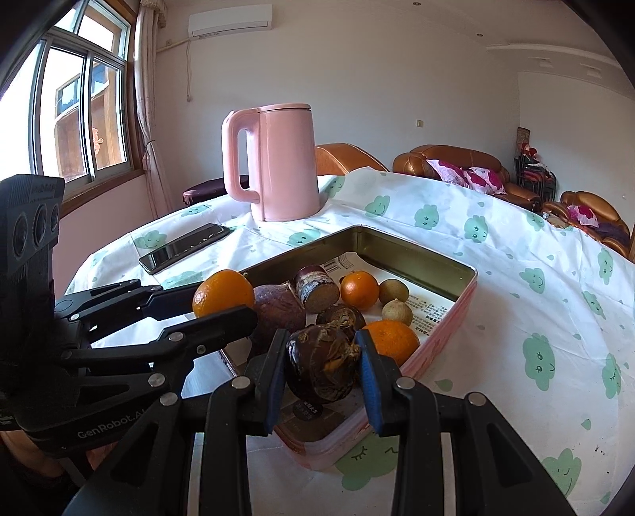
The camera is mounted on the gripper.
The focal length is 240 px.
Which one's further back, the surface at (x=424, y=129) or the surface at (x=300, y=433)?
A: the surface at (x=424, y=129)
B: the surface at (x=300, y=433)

A

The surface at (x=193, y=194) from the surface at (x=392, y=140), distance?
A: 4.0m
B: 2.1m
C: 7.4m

B

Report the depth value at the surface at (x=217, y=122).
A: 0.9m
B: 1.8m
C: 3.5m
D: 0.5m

B

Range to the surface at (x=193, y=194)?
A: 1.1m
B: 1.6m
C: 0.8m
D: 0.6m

B

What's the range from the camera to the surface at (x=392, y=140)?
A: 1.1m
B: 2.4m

B

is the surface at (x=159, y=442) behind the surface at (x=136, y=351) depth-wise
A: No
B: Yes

A

